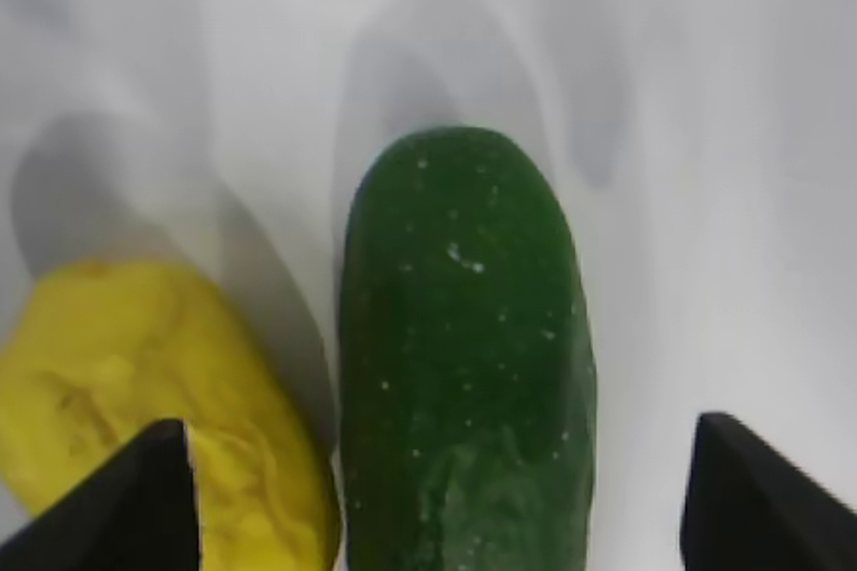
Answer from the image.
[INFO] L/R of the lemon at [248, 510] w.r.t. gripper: left
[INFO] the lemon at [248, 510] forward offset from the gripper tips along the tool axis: 1.9 centimetres
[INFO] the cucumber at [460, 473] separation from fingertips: 1.4 centimetres
